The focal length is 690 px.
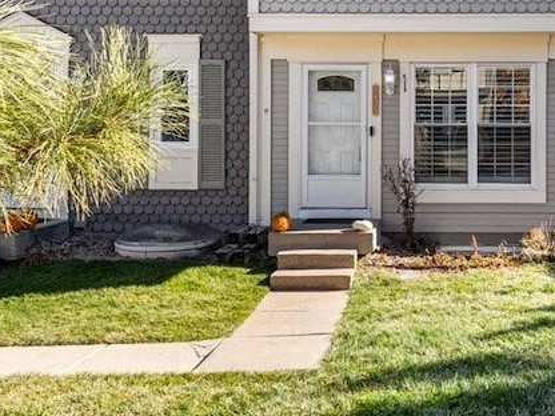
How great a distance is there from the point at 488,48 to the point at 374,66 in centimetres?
166

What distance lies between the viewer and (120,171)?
2.62 meters

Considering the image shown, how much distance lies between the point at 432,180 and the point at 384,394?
5765mm

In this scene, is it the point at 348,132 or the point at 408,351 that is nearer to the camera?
the point at 408,351

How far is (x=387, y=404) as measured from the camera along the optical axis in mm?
4111

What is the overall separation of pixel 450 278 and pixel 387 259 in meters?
1.31

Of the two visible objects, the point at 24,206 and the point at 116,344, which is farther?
the point at 116,344

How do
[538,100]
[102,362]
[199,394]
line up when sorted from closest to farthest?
[199,394] → [102,362] → [538,100]

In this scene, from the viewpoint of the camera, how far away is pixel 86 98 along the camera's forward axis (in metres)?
2.41

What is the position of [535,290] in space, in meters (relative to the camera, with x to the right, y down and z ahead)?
(2.59, 0.85, 6.71)

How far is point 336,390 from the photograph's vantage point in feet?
14.8

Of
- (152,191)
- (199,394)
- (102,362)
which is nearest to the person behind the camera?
(199,394)

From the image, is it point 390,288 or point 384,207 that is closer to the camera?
point 390,288

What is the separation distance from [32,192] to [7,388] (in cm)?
333

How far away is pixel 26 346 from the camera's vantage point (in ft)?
21.2

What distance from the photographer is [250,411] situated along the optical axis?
431 cm

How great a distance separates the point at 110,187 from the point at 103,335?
4.01 meters

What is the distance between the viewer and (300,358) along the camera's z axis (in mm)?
5387

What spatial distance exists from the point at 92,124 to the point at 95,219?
8.96m

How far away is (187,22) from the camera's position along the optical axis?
410 inches

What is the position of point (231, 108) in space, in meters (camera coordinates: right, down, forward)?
(-0.64, -1.49, 10.46)

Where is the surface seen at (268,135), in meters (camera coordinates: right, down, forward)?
(-0.09, -1.06, 10.09)

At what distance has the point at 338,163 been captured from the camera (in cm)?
1000
